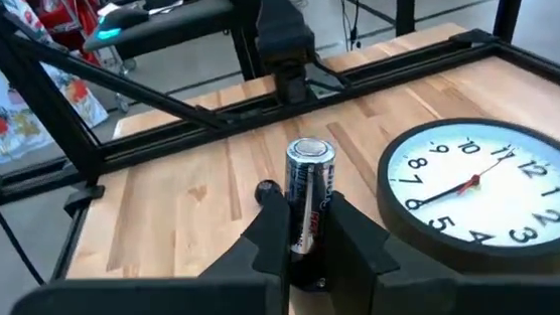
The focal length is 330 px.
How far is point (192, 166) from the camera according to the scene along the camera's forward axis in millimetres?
525

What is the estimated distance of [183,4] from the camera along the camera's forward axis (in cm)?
85.2

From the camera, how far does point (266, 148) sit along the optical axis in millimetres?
524

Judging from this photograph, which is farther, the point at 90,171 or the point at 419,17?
the point at 419,17

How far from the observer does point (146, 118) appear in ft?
2.226

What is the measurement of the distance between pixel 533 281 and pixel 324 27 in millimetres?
3413

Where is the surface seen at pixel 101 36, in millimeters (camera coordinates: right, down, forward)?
(-418, -283, 751)

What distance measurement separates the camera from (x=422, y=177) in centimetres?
38.2

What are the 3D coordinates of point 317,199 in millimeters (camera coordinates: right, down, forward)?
(11, 12, 94)

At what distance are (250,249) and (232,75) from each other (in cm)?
282.8

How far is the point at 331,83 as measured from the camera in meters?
0.574

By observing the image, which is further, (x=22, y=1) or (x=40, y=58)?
(x=22, y=1)

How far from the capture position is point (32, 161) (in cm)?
239.1

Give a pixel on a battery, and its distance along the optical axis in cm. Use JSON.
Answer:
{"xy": [308, 195], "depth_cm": 9.3}

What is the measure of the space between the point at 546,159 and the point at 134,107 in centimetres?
283.1

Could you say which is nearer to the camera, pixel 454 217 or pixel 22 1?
pixel 454 217

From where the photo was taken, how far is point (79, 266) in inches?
16.19

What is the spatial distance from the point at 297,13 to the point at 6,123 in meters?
2.730
